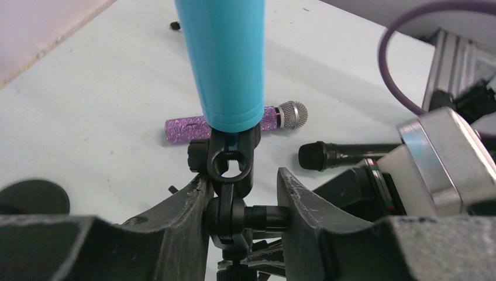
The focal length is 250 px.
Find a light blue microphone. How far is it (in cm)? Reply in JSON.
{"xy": [223, 24], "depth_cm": 8.4}
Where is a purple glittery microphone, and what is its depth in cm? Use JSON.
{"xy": [286, 116], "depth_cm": 42.0}
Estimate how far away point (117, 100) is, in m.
0.453
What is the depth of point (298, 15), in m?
0.602
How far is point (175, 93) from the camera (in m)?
0.471
